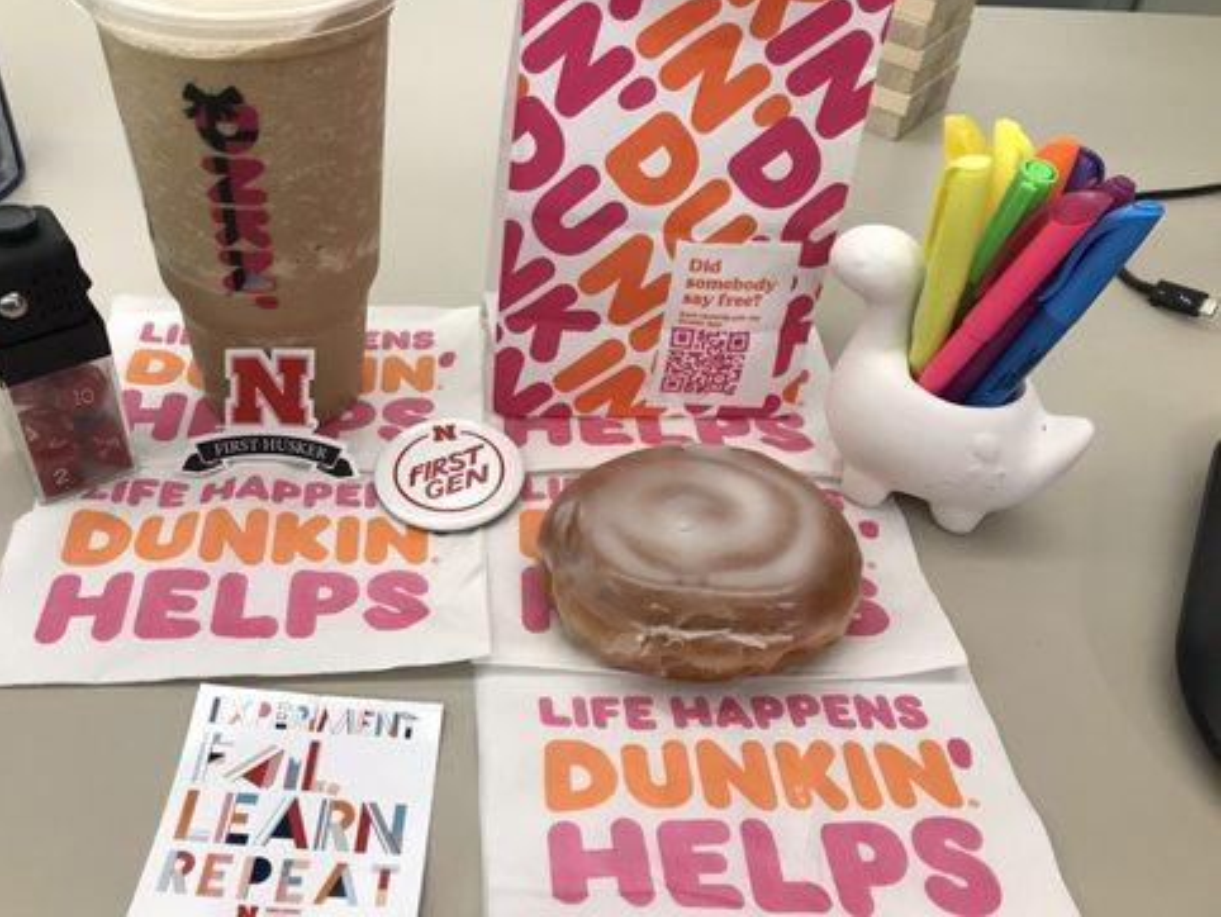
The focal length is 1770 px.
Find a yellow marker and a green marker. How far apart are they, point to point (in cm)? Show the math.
Yellow marker: at (948, 254), depth ≈ 58.0 cm
Green marker: at (1006, 221), depth ≈ 57.3 cm
Offset in the image plane ≈ 2.0 cm
Depth offset = 58.0 - 57.3 = 0.7 cm
Total distance = √(offset in the image plane² + depth offset²) = √(2.0² + 0.7²) = 2.1 cm
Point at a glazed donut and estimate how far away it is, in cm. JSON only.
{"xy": [700, 563], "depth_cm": 55.7}
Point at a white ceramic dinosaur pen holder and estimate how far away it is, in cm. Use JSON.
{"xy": [925, 421], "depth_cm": 59.8}
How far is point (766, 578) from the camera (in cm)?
55.5
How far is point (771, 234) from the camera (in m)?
0.64
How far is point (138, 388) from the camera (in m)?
0.66
